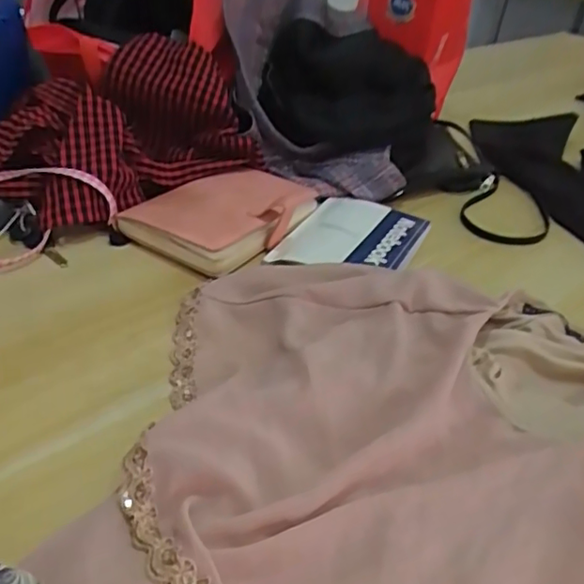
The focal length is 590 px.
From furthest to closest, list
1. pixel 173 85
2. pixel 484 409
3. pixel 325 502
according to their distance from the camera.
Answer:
pixel 173 85
pixel 484 409
pixel 325 502

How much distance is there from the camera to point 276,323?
529 millimetres

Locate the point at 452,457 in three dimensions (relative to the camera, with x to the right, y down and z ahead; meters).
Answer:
(0.113, 0.117, 0.416)

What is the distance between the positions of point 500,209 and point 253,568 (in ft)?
2.066

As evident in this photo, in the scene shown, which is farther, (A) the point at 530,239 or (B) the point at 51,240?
(A) the point at 530,239

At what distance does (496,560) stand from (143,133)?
614mm

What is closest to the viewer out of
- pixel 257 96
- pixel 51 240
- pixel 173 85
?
pixel 51 240

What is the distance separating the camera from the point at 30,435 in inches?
16.74

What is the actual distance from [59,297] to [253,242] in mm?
204

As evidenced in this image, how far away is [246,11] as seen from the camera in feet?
2.576

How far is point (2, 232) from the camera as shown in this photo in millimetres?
626

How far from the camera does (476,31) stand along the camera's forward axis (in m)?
2.594

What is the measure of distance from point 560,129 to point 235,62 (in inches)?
24.61

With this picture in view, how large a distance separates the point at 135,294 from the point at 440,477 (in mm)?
319

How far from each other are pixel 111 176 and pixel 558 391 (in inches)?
19.35

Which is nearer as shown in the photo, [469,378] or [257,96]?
[469,378]

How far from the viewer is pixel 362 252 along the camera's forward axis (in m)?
0.646

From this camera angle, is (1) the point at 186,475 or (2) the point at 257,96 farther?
(2) the point at 257,96

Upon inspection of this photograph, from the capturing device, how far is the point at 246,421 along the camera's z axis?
0.414 metres

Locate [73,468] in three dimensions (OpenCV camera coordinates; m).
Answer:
(-0.150, 0.121, 0.405)

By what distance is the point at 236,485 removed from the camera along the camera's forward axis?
1.219 feet

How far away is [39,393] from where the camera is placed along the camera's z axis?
45.7 cm

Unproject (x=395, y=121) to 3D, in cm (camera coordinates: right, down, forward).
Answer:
(13.8, -22.6, 78.4)
